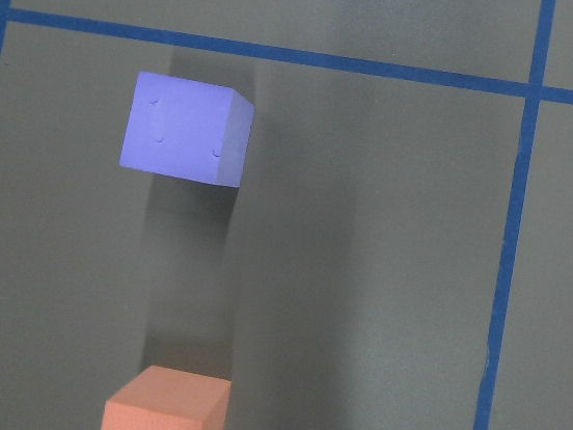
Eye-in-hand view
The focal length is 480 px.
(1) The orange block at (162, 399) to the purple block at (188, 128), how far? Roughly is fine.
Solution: 7 inches
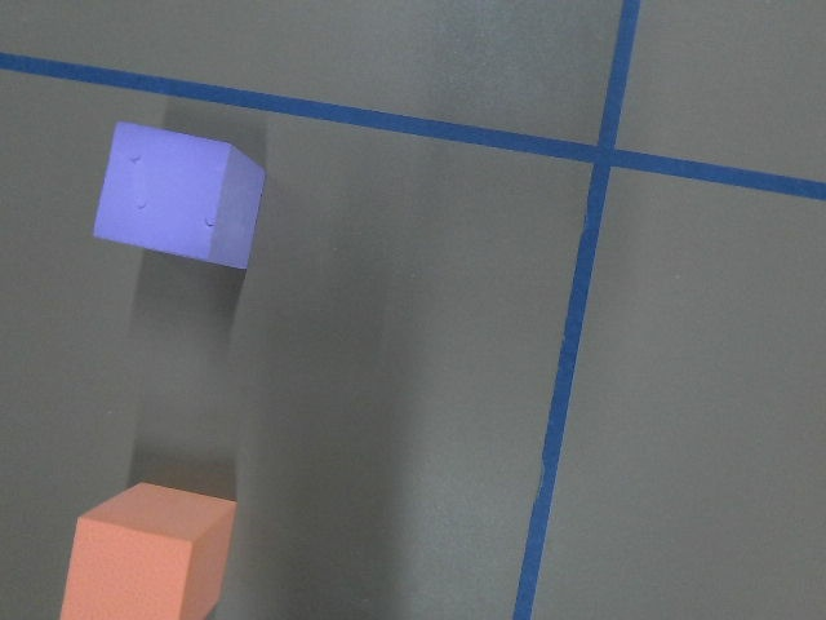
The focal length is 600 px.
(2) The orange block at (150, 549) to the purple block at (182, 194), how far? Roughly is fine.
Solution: 7 inches
